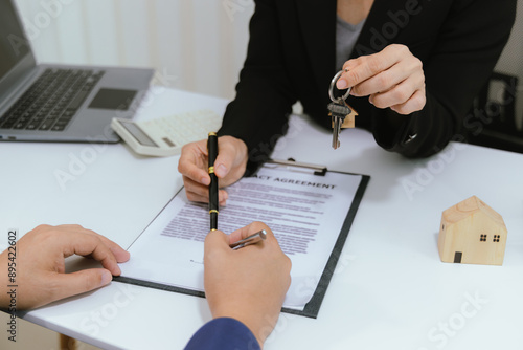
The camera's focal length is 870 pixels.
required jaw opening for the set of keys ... 1.3 inches
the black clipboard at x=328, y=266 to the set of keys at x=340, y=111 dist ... 7.4 inches
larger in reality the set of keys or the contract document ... The contract document
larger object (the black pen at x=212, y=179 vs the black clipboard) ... The black clipboard
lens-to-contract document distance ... 45.0 inches
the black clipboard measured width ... 7.3 inches
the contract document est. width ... 6.8 inches
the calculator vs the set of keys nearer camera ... The set of keys
